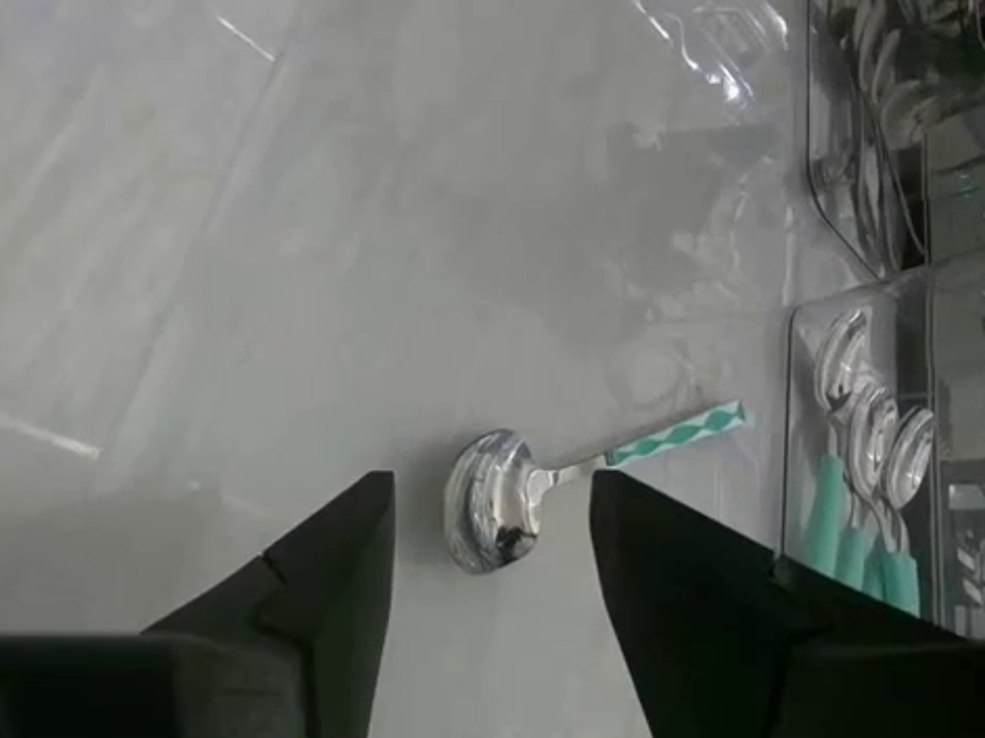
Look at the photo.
Input: From the camera's angle, does the teal-and-white patterned handle located at x=672, y=435 head right if it's pushed away from the silver spoon located at x=498, y=502?
Output: yes
Input: If the gripper moved a little to the left in this view, would it get closer to the teal-and-white patterned handle located at x=672, y=435?
Output: no
